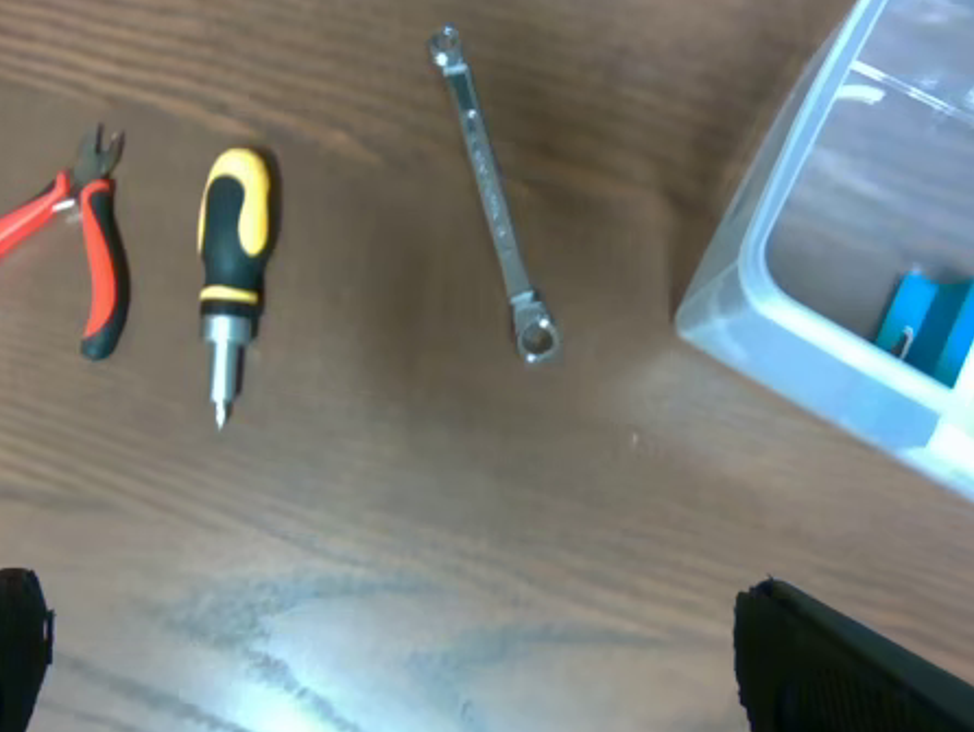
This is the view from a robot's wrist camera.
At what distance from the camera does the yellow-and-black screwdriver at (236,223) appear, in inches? 11.9 in.
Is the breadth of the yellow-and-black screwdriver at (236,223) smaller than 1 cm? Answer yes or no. No.
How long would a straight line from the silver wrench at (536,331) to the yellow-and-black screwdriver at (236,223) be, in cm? 13.9 cm.
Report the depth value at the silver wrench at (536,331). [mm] 318 mm.
